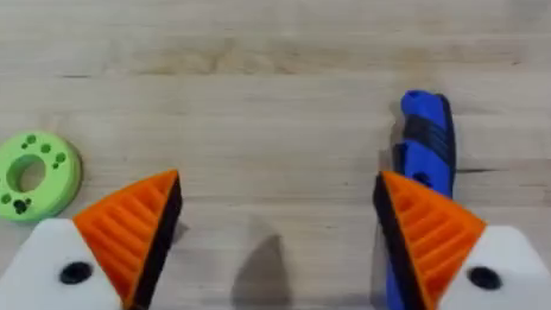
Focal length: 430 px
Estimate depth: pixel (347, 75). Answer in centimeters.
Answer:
About 44.8 centimeters.
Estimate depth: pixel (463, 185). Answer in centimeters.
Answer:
About 40.5 centimeters.
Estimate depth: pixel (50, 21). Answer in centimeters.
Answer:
About 48.8 centimeters.
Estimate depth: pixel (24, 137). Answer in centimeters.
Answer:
About 41.9 centimeters.
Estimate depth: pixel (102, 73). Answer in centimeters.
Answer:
About 46.3 centimeters.
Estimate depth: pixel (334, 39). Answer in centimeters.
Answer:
About 46.3 centimeters.
